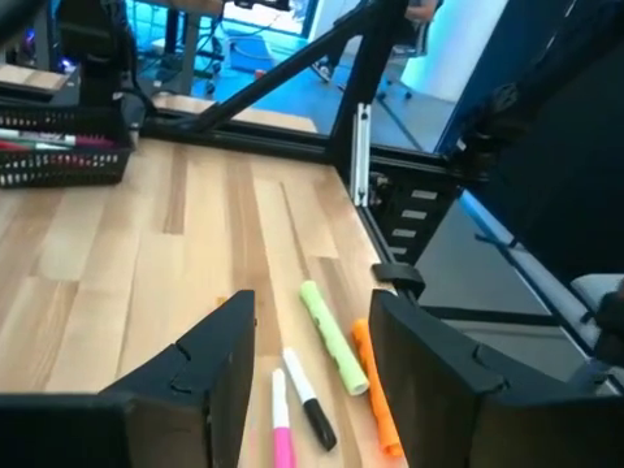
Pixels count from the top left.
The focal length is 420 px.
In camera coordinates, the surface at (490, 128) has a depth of 70.6 cm.
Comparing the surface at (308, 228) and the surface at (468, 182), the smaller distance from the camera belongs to the surface at (308, 228).
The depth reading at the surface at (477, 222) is 267.9 cm.
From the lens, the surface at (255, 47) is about 383.7 cm away.
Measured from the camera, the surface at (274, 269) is 44.3 cm away.
